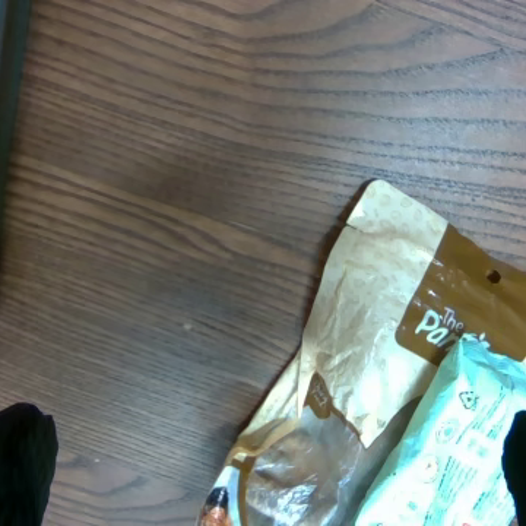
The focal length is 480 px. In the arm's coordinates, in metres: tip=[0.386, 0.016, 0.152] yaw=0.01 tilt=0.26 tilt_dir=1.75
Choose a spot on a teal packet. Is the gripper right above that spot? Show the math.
Teal packet: at (439, 487)
Going straight down, the gripper lands at: (285, 270)
Error right in the image: about 0.073 m
Error up in the image: about -0.089 m
Image right, in the arm's axes = (cos(yaw), sin(yaw)) = (cos(0.01), sin(0.01)) = (1.000, 0.010)
Image up, in the arm's axes = (-sin(yaw), cos(yaw)) = (-0.010, 1.000)
Move = error right * image right + error up * image up = 0.073 * (1.000, 0.010) + (-0.089) * (-0.010, 1.000) = (0.074, -0.088) m
Goal = tip + move = (0.386, 0.016) + (0.074, -0.088) = (0.460, -0.072) m
Length of the move = sqrt(0.074^2 + (-0.088)^2) = 0.115 m
Lined up (within 0.02 m)? 0.115 >= 0.02, so no
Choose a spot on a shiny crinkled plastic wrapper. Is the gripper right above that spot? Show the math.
Shiny crinkled plastic wrapper: at (415, 290)
Going straight down, the gripper lands at: (285, 270)
Error right in the image: about 0.061 m
Error up in the image: about -0.003 m
Image right, in the arm's axes = (cos(yaw), sin(yaw)) = (cos(0.01), sin(0.01)) = (1.000, 0.010)
Image up, in the arm's axes = (-sin(yaw), cos(yaw)) = (-0.010, 1.000)
Move = error right * image right + error up * image up = 0.061 * (1.000, 0.010) + (-0.003) * (-0.010, 1.000) = (0.061, -0.002) m
Goal = tip + move = (0.386, 0.016) + (0.061, -0.002) = (0.447, 0.014) m
Length of the move = sqrt(0.061^2 + (-0.002)^2) = 0.061 m
Lined up (within 0.02 m)? 0.061 >= 0.02, so no
